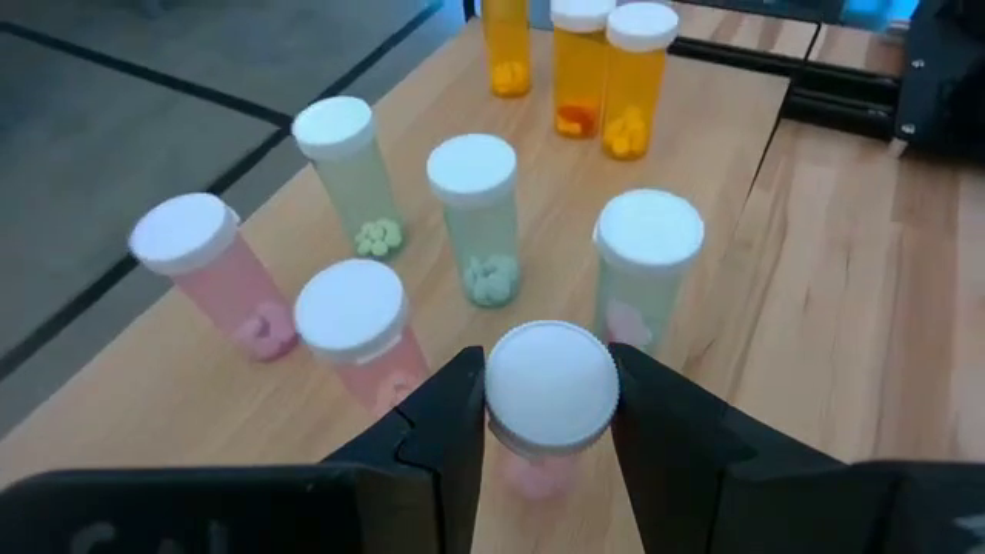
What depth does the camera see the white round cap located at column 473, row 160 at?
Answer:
5.8 inches
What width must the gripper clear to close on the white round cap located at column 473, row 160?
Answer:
1.0 inches
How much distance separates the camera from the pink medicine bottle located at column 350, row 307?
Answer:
4.6 inches
